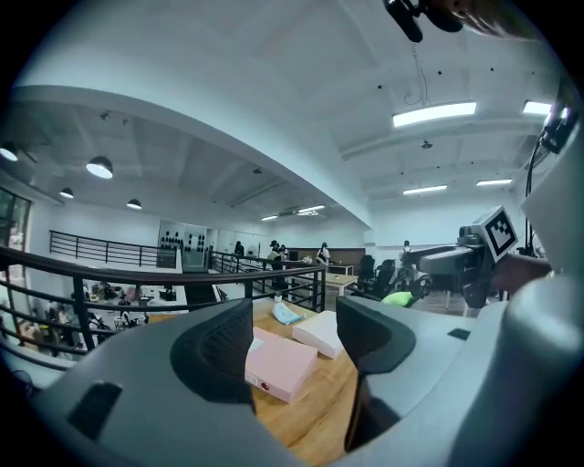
[request] camera to the spot at pixel column 342, row 151 distance pls
Measure in metres. Return JSON.
[reply] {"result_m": 2.81}
[request] Which has the lower depth value, the spot at pixel column 176, row 177 or the spot at pixel column 333, row 354? Return JSON.
[reply] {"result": "spot at pixel column 333, row 354"}
[request] Tell me the distance from the camera to the spot at pixel column 415, row 178. Measure in metres. Return JSON.
[reply] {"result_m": 3.27}
[request] Determine the distance from the spot at pixel column 367, row 147 to the spot at pixel column 415, row 178. Measure in metres. Return JSON.
[reply] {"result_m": 2.31}
[request] How far away does the spot at pixel column 297, row 113 sit from the point where this was shot, in metres? Return JSON.
[reply] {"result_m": 1.79}
[request] Please report the distance between the lens and the spot at pixel column 257, row 194. Measure in metres. Return JSON.
[reply] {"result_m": 5.19}
